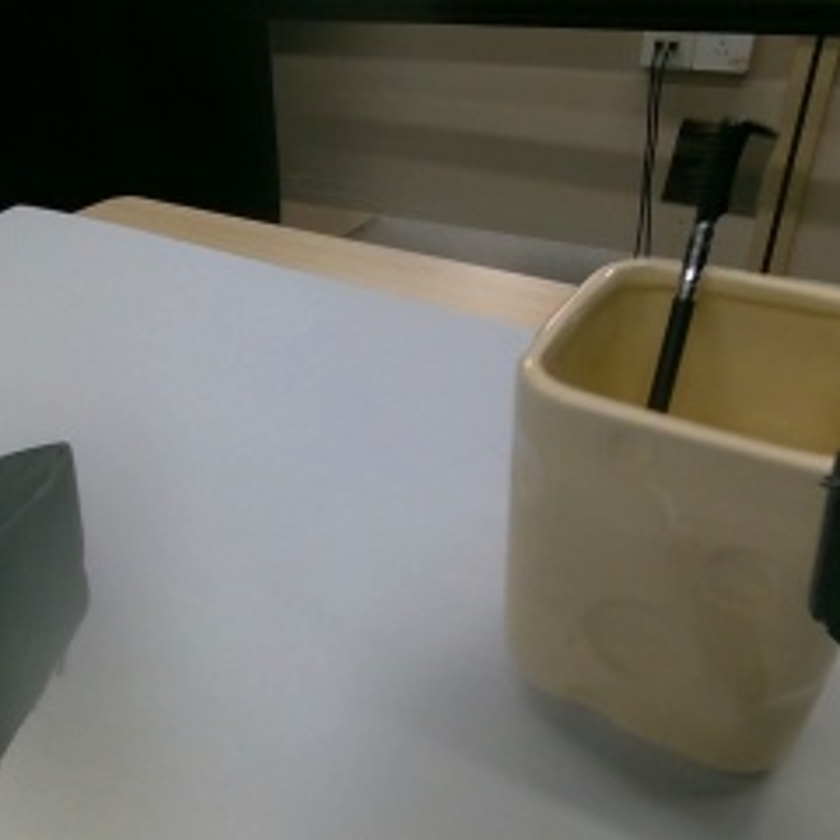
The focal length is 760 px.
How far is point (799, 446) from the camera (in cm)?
21.5
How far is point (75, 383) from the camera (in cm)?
39.2
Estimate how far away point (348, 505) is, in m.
0.301
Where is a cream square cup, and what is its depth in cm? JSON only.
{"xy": [663, 519], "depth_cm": 16.2}
